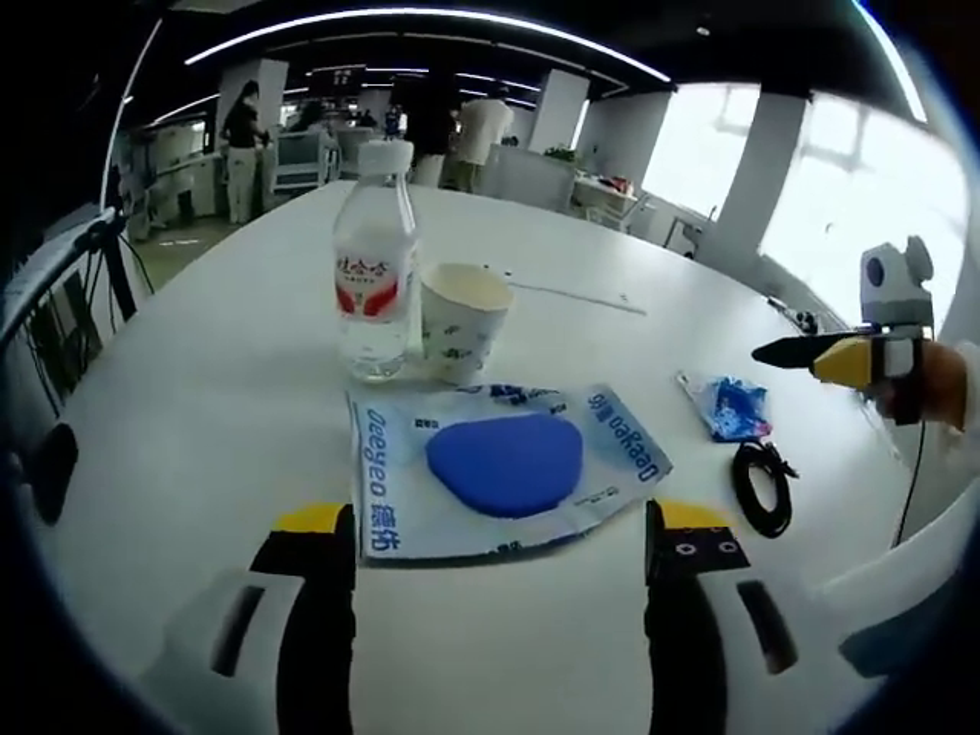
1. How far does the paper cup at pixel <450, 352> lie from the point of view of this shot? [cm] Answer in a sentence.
Looking through the camera, the paper cup at pixel <450, 352> is about 23.6cm away.
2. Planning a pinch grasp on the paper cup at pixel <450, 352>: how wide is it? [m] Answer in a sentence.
The physical width of the paper cup at pixel <450, 352> comes out to 0.057m.
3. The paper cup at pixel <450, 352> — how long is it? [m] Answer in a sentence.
The estimate for the length of the paper cup at pixel <450, 352> is 0.095m.
